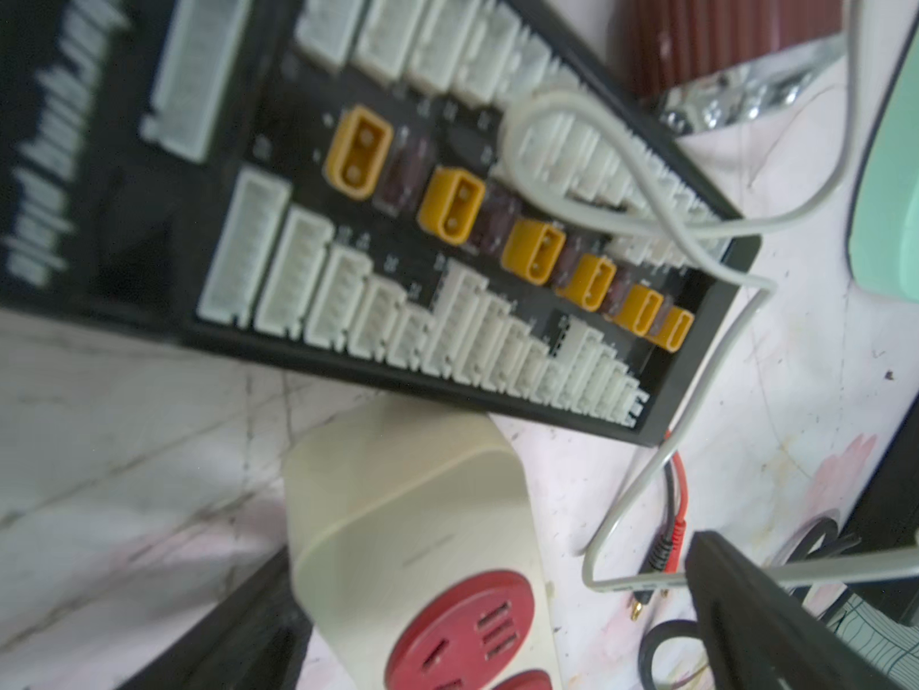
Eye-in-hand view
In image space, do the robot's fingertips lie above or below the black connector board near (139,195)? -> below
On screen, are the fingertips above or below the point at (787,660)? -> above
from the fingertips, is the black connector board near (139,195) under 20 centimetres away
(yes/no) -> yes
